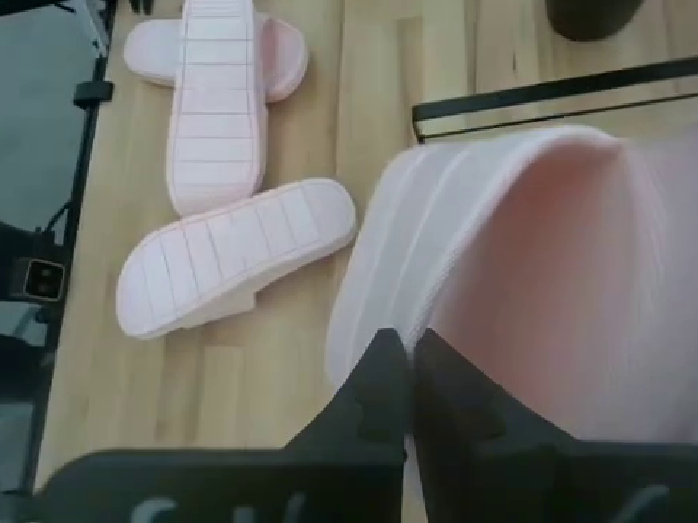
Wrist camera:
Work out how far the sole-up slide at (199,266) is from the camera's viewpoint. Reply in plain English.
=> From where the picture was taken, the sole-up slide at (199,266) is about 44.4cm away.
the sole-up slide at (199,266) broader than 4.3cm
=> Yes.
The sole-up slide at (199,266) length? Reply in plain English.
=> Along its longest axis, the sole-up slide at (199,266) measures 23.9cm.
